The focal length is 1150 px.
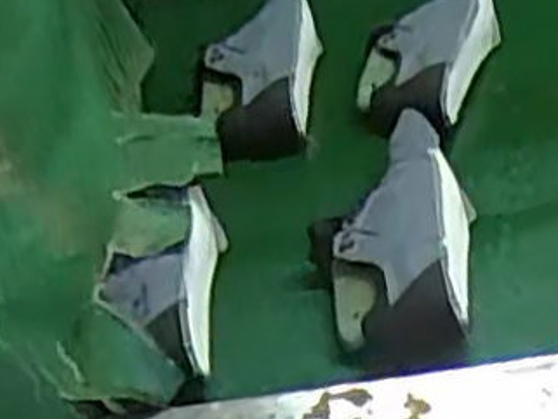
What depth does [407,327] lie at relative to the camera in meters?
1.035

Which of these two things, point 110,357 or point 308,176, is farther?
point 308,176

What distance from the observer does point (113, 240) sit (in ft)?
3.364

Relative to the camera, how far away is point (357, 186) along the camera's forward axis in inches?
48.01

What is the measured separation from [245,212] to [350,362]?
0.671ft

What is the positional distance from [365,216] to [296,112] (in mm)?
244

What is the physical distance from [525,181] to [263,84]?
0.996 ft

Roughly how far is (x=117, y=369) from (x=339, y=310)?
0.677 feet

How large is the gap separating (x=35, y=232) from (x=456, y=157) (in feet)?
1.648

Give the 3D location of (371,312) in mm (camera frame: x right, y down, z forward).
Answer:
(84, 93, 1036)

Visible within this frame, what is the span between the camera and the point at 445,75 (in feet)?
4.049

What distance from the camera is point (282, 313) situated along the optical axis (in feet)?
3.552

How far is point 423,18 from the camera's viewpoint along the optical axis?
1.310 metres

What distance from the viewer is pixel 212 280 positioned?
1.053 metres

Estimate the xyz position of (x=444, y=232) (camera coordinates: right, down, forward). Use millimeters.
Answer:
(151, 21, 1041)

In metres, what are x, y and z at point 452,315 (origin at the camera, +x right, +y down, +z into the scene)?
(0.155, 0.094, 1.012)

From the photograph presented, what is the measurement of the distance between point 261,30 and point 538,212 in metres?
0.387

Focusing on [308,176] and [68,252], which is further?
[308,176]

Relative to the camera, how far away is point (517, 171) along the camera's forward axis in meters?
1.247

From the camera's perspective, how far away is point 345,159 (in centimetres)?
125.8
